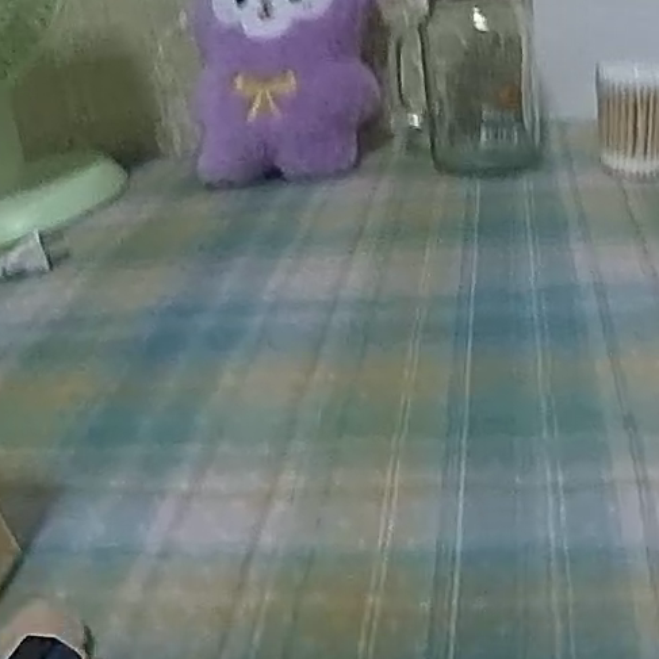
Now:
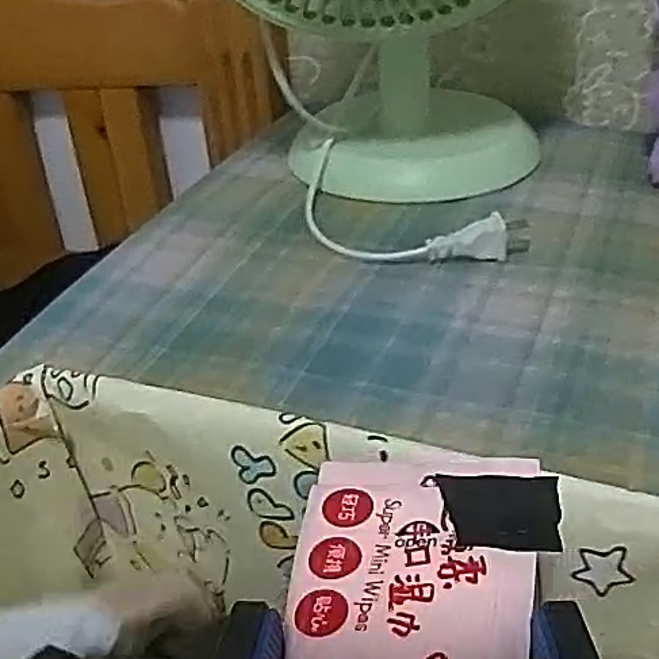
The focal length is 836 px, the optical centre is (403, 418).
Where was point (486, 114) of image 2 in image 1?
[76, 162]
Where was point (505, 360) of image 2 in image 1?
[12, 336]
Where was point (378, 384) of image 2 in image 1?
out of view
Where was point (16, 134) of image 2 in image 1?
out of view
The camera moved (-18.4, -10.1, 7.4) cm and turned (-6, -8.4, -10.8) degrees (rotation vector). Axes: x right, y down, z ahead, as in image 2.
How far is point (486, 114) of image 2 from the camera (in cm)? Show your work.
In image 1: (76, 162)
Lens distortion: too large to triangulate
Depth ≈ 55.9 cm
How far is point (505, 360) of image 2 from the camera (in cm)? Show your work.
In image 1: (12, 336)
Lens distortion: too large to triangulate
Depth ≈ 37.4 cm
